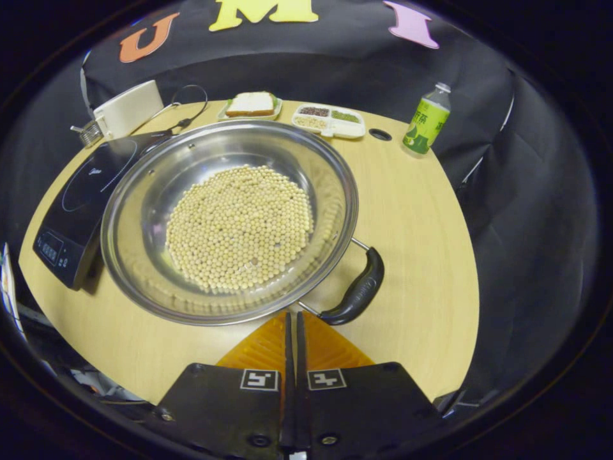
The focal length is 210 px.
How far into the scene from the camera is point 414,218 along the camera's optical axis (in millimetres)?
280

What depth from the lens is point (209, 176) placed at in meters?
0.256

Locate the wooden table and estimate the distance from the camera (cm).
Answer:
[417, 211], 28.8 cm

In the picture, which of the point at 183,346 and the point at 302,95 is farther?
the point at 302,95

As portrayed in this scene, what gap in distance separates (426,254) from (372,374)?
23.4cm

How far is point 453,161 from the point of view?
64.4 cm

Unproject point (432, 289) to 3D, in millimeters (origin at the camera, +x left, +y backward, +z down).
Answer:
(-166, -220, 85)

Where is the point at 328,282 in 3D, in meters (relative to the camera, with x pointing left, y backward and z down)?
(-0.025, -0.217, 0.065)

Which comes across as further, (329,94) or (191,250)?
(329,94)

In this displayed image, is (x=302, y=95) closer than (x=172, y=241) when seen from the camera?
No

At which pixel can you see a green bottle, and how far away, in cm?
[426,122], 28.8 cm

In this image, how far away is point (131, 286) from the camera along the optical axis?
12.4 centimetres

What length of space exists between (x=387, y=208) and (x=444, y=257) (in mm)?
121

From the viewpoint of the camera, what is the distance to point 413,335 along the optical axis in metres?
0.187

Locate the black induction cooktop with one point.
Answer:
[78, 198]

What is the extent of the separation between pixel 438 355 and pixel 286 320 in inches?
8.56

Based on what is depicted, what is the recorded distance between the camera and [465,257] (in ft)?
0.819

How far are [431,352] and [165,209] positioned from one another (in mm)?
399

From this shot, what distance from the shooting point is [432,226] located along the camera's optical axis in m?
0.275

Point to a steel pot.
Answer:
(238, 216)

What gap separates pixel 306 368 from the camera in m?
0.073
